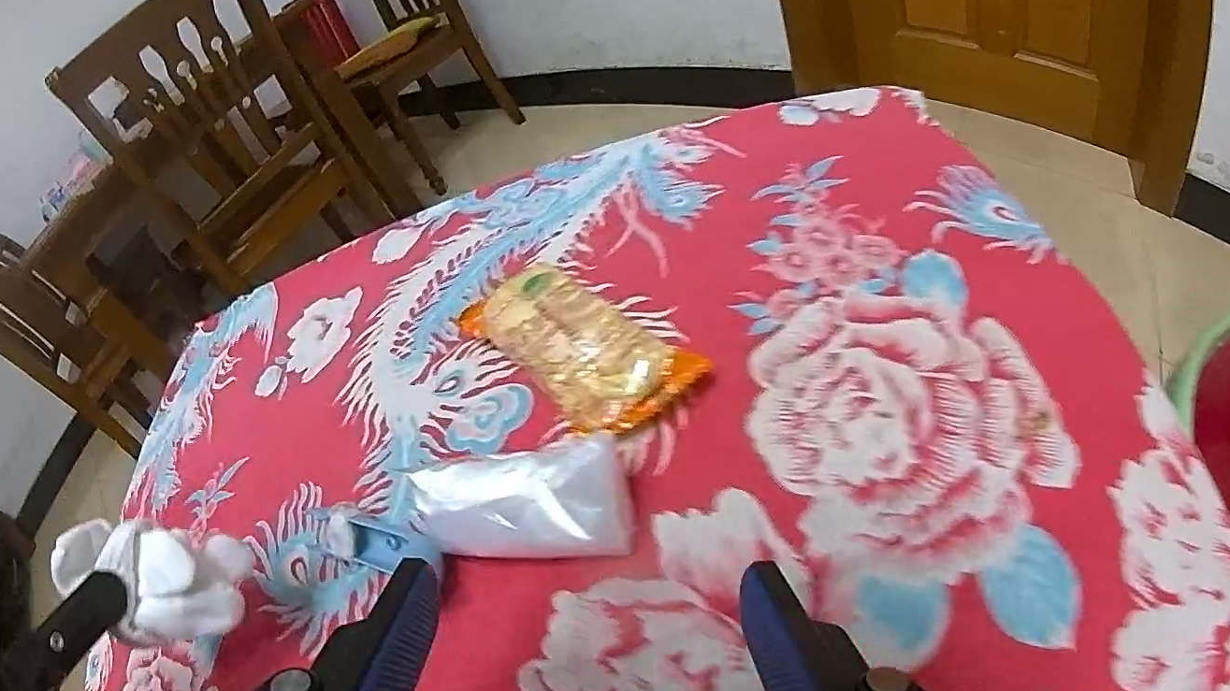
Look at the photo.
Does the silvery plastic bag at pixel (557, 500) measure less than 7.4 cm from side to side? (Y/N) Y
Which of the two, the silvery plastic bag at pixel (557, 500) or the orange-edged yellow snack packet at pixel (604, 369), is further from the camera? orange-edged yellow snack packet
